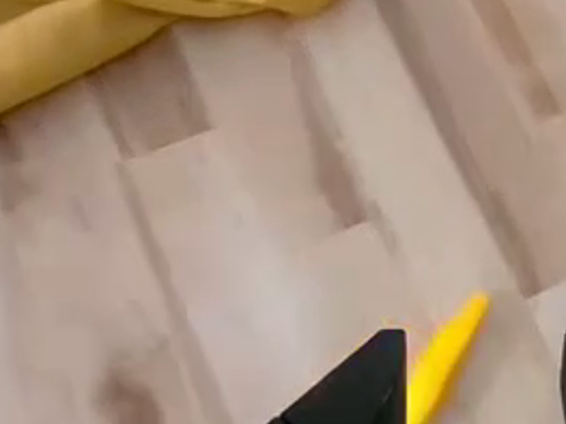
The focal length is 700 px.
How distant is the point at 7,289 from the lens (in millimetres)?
292

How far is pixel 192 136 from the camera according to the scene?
1.017ft

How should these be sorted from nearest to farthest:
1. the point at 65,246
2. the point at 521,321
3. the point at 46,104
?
the point at 521,321
the point at 65,246
the point at 46,104

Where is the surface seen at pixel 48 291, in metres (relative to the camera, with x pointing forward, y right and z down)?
(0.291, -0.087, 0.031)

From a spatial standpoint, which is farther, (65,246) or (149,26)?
(149,26)

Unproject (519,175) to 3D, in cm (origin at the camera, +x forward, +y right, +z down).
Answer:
(29.2, 10.3, -1.6)

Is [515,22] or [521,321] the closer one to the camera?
[521,321]

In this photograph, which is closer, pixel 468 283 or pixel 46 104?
pixel 468 283

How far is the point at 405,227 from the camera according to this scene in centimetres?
28.8

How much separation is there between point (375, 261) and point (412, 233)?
2.0cm

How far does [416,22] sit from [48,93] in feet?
0.53

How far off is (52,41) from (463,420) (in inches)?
8.77

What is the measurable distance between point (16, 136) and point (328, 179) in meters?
0.13

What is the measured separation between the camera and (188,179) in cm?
30.3

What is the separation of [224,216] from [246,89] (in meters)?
0.06

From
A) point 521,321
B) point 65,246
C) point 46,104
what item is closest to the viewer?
point 521,321

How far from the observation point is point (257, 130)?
30.9cm

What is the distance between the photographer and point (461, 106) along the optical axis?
307 mm

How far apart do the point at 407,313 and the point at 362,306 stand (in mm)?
18

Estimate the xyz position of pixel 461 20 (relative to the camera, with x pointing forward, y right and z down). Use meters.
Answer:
(0.322, 0.084, -0.090)

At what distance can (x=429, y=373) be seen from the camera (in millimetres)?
254

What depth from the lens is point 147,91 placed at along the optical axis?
31.9cm

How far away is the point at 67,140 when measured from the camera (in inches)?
12.33
